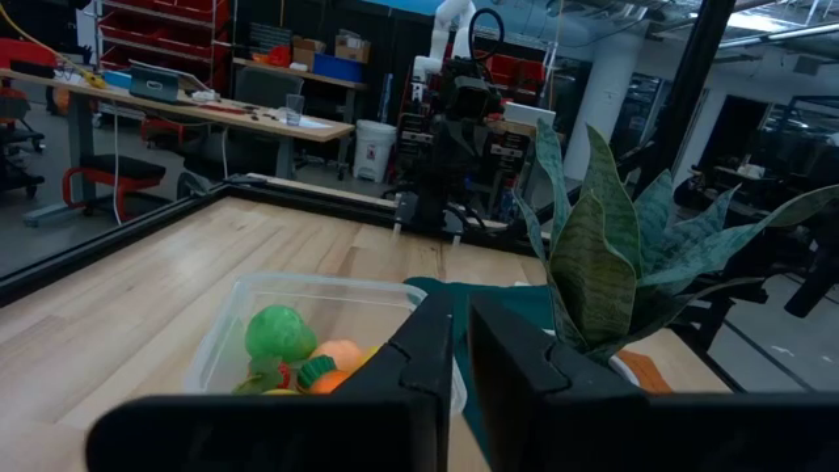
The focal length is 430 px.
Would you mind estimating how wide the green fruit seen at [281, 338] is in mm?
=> About 54 mm, judging by the image.
